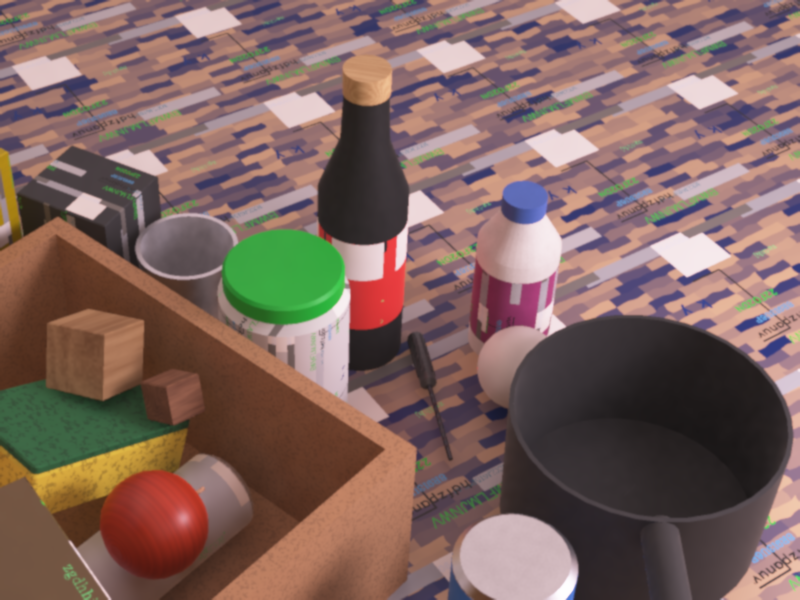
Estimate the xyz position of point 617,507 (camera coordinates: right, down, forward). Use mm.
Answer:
(139, 133, 970)

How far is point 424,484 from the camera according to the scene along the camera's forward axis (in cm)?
98.3

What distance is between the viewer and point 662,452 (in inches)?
39.61

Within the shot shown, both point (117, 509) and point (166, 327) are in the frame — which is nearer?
point (117, 509)

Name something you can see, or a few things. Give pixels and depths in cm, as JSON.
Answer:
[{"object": "bottle", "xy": [367, 213], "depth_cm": 96.2}, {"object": "screwdriver", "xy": [426, 377], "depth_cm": 103.8}]

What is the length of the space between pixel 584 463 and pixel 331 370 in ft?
0.60

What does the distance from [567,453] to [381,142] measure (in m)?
0.24

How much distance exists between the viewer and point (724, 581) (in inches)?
35.81

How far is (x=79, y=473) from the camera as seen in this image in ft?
2.83

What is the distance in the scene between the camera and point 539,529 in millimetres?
803

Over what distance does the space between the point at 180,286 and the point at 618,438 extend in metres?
0.31

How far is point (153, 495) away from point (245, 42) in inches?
24.83

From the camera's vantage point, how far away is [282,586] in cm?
79.2

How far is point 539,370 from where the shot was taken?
96.1 centimetres

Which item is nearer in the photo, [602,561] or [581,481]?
[602,561]

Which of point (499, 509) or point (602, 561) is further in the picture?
point (499, 509)

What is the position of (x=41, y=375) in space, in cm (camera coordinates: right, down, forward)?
(-24.2, 5.1, 102.3)

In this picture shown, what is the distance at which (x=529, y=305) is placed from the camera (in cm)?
102.8
